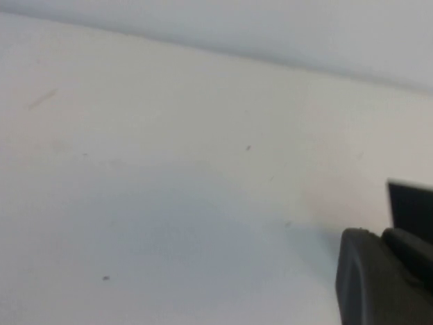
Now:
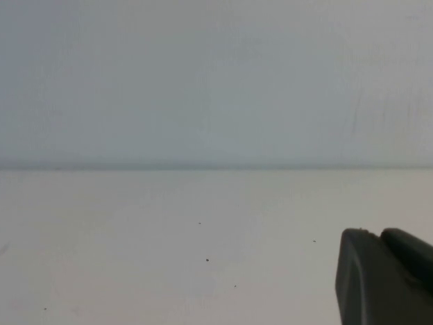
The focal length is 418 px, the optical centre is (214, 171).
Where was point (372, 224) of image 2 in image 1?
[431, 131]
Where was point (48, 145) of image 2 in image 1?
out of view
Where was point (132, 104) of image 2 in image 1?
out of view
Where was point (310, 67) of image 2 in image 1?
out of view
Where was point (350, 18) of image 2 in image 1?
out of view
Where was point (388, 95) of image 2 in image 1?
out of view
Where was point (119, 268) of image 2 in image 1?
[161, 126]
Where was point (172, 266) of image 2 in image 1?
[214, 134]
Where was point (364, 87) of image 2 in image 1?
out of view
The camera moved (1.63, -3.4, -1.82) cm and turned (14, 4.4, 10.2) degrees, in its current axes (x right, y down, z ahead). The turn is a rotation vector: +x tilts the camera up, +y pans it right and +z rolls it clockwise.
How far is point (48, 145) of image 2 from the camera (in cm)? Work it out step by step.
Match in image 1: out of view, so can't triangulate
Depth by eye ≈ 76.3 cm
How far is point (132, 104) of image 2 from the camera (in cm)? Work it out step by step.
Match in image 1: out of view, so can't triangulate
Depth by eye ≈ 73.1 cm
